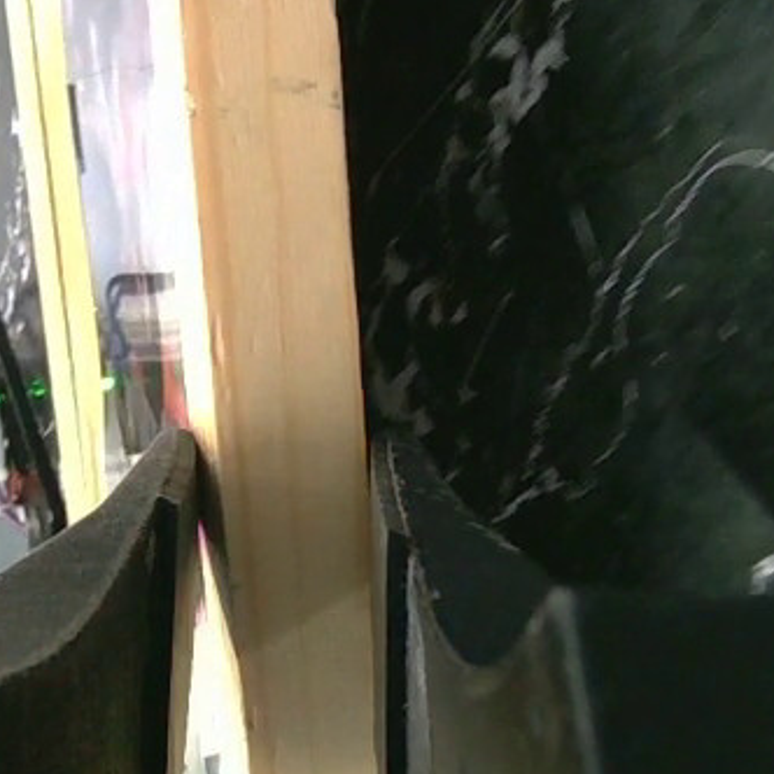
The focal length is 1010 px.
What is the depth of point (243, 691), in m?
0.133
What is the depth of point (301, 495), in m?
0.131
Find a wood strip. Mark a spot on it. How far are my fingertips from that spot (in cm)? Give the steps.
Where the fingertips would meet: pixel (291, 445), depth ≈ 14.9 cm
Wood strip: pixel (271, 350), depth ≈ 12.9 cm
Ahead = object depth - fingertip depth = 12.9 - 14.9 = -2.0 cm
Right of the fingertips ≈ -0.1 cm
Down from the fingertips ≈ -1.4 cm
Distance = sqrt(ahead^2 + right^2 + down^2) = sqrt((-2.0)^2 + (-0.1)^2 + (-1.4)^2) = 2.4 cm
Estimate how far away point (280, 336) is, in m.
0.129
